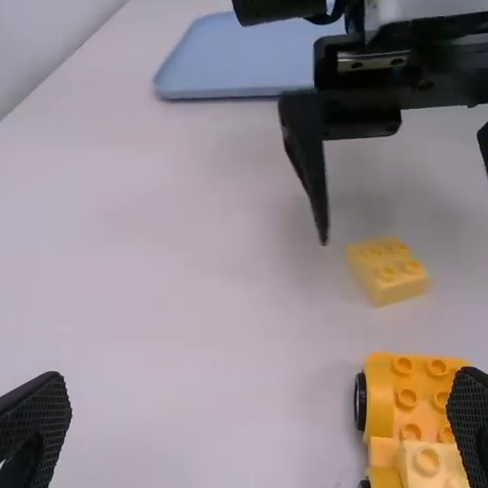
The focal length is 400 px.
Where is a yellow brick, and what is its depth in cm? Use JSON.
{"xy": [392, 277], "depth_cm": 23.4}
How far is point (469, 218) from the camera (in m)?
0.290
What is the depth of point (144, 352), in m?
0.237
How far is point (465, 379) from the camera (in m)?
0.088
